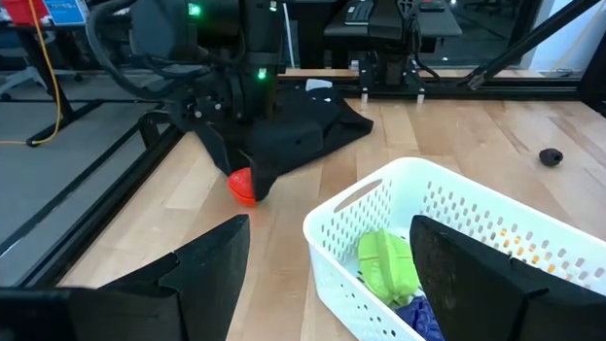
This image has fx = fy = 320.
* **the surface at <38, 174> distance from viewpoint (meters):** 1.92
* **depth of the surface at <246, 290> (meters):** 0.28
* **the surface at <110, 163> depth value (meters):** 2.01
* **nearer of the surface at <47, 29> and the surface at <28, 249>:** surface at <28, 249>
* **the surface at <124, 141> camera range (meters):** 2.22
